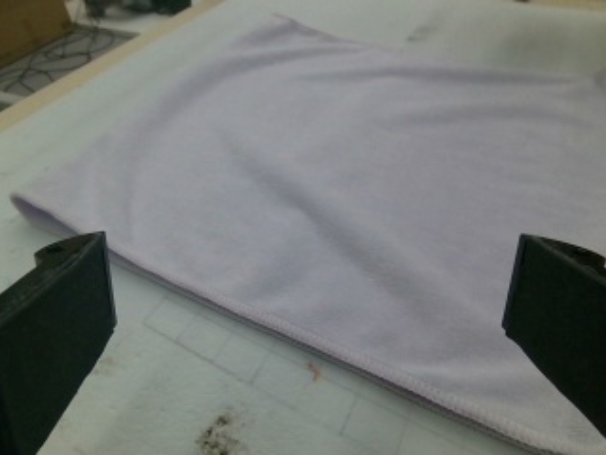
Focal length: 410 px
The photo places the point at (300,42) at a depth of 18 in.
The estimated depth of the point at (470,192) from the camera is 12 in.
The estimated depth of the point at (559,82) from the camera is 16 in.
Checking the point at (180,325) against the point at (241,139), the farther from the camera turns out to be the point at (241,139).
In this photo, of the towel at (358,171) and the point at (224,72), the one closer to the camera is the towel at (358,171).
